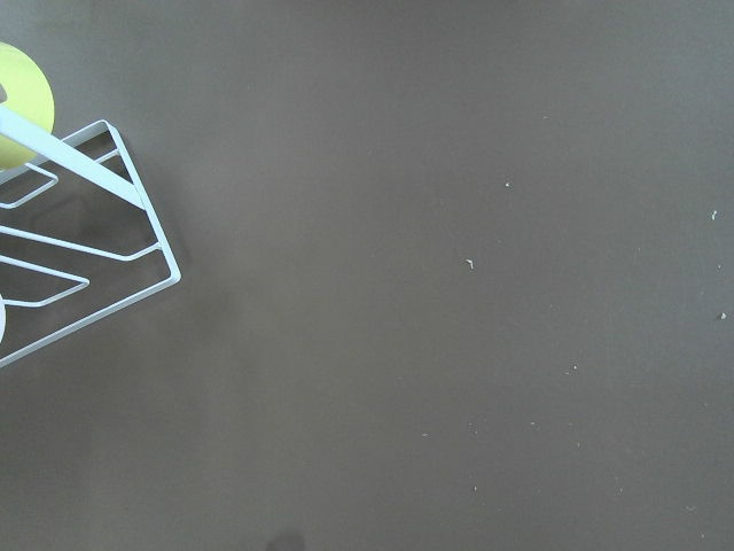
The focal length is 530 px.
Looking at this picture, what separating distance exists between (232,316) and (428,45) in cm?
24.8

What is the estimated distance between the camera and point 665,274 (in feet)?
1.231

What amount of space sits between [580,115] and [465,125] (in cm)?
8.5

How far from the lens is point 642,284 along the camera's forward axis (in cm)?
37.5

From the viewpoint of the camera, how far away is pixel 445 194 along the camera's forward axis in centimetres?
38.8

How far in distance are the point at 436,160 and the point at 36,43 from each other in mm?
324

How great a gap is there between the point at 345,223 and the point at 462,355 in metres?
0.126

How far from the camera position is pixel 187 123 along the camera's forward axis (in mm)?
401

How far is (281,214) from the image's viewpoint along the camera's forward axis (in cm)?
39.1

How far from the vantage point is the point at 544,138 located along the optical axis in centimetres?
39.0

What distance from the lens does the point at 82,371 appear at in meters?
0.382

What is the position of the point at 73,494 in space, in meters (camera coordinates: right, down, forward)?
(-0.206, 0.151, 0.372)

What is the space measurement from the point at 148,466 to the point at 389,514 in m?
0.171

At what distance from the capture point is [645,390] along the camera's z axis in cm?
36.7

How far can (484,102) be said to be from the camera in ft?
1.294

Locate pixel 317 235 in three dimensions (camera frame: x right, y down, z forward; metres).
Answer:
(-0.037, -0.031, 0.388)

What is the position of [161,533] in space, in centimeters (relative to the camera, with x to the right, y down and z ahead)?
(-14.2, 17.6, 36.7)

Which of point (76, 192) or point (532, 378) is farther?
point (76, 192)

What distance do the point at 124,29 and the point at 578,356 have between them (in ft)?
1.372

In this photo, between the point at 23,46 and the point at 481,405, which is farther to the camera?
the point at 23,46
